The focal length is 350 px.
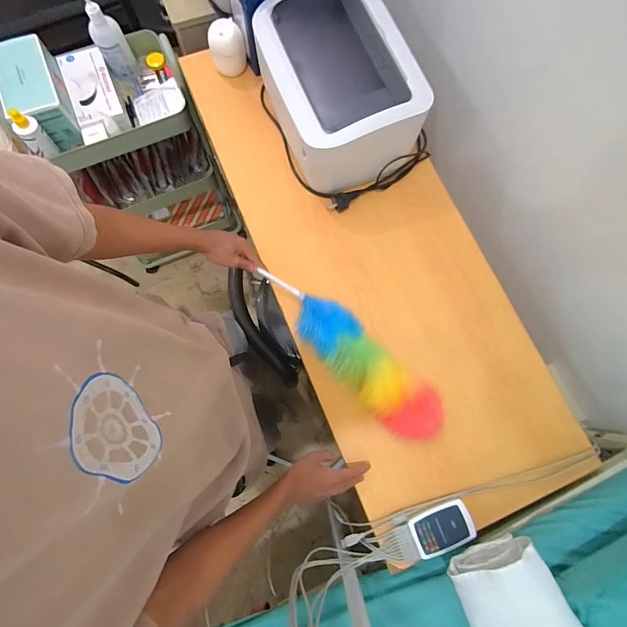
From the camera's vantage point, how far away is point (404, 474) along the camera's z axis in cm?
63.4

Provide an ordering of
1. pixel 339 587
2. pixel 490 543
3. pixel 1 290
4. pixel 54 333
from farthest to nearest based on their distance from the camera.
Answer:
pixel 339 587 → pixel 490 543 → pixel 54 333 → pixel 1 290

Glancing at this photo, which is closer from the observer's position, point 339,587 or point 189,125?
point 339,587

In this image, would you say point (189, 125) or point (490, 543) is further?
point (189, 125)

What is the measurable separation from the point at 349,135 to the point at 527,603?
75.3 centimetres

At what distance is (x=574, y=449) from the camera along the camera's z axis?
2.138 feet

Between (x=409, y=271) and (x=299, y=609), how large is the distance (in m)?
0.66

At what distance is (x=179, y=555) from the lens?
1.286 feet

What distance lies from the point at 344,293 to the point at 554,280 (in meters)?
0.58

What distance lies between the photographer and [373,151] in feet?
2.16

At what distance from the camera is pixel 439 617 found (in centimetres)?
54.1

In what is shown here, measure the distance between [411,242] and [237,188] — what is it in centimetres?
39.2

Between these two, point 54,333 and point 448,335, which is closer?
point 54,333

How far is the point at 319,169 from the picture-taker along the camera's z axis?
0.69 meters

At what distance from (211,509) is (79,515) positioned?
245mm

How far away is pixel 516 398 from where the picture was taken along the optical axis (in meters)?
0.66

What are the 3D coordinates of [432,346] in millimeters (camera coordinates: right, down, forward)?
(233, 64, 685)

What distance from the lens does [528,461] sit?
623 millimetres

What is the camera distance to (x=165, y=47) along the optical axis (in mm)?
841

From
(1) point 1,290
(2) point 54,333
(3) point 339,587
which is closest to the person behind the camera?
(1) point 1,290

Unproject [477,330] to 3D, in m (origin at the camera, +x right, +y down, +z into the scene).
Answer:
(0.325, 0.033, 0.696)

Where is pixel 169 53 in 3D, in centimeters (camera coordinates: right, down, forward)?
(-34.8, -62.8, 84.9)

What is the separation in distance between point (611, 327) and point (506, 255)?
301 millimetres
